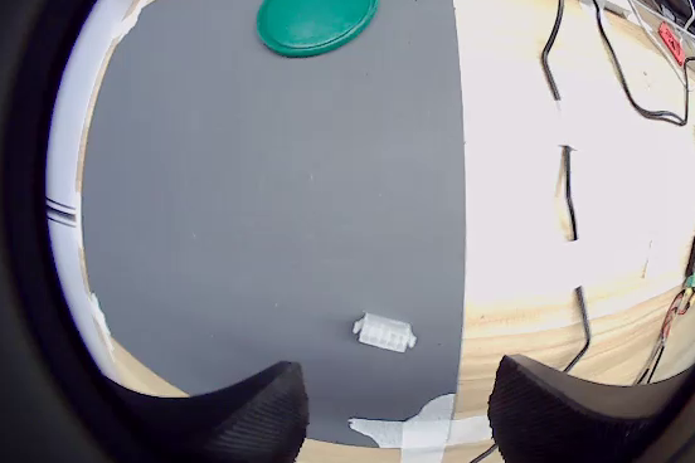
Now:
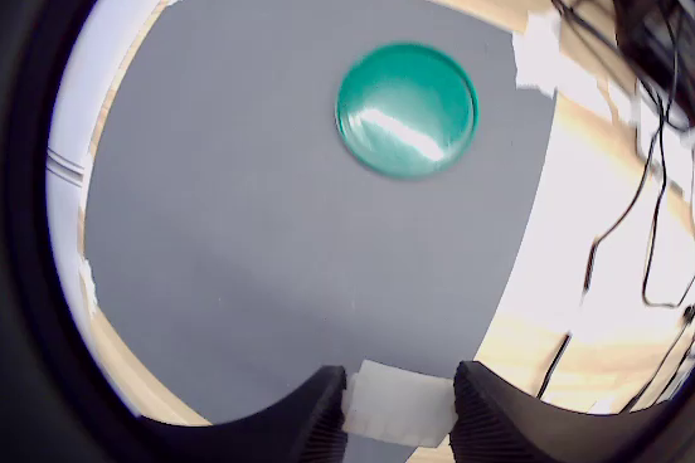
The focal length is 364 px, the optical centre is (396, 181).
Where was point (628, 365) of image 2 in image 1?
[664, 195]
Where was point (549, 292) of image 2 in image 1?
[516, 111]
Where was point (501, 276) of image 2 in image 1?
[454, 104]
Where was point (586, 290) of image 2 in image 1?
[557, 99]
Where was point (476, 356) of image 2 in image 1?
[468, 199]
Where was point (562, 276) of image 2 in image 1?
[522, 93]
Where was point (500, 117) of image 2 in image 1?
out of view
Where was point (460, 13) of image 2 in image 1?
out of view
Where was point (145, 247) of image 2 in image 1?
[132, 228]
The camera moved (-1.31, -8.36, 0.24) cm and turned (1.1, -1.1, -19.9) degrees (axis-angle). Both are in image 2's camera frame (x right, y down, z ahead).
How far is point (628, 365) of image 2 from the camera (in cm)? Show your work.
In image 1: (664, 195)
Lens distortion: too large to triangulate
Depth ≈ 18.8 cm
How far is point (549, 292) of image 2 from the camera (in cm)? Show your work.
In image 1: (516, 111)
Lens distortion: too large to triangulate
Depth ≈ 20.1 cm
